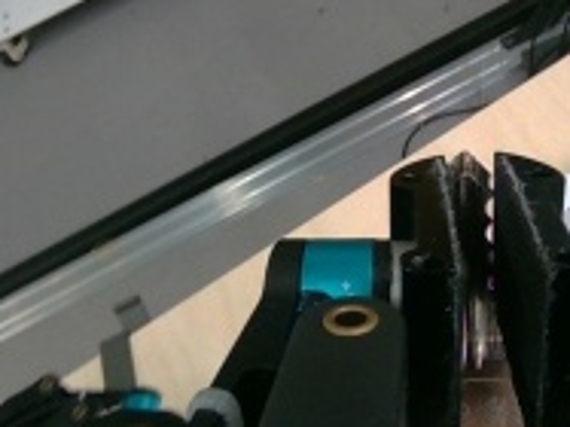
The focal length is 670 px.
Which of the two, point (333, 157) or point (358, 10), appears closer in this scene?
point (333, 157)

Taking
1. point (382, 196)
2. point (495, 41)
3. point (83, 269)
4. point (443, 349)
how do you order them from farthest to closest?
point (83, 269) > point (495, 41) > point (382, 196) > point (443, 349)

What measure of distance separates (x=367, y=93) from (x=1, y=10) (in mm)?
1055

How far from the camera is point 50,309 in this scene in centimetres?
136.9

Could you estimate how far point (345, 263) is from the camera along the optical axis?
0.09 metres

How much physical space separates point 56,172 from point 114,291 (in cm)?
36.5

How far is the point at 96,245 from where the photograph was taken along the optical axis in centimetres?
137.8

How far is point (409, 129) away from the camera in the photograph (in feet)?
4.17

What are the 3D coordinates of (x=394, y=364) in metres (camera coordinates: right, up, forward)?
(0.011, -0.015, 0.064)

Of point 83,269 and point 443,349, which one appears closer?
point 443,349

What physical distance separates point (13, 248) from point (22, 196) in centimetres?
13.3

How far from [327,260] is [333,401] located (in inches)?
1.26

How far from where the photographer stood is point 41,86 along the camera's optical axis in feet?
5.69

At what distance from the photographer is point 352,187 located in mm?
1256

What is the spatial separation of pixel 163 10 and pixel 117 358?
1.40m

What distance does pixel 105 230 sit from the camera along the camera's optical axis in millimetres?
1371

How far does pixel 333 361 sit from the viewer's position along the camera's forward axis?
0.07 m

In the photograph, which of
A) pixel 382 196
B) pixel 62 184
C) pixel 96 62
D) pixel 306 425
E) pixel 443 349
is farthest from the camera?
pixel 96 62

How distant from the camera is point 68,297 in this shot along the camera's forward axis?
4.479ft

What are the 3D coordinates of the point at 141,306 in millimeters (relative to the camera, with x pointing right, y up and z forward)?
(-99, -66, 500)

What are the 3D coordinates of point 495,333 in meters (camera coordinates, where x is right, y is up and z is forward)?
(0.033, -0.019, 0.102)

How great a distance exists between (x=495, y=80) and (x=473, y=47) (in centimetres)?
10.0

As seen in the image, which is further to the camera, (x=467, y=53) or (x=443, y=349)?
(x=467, y=53)
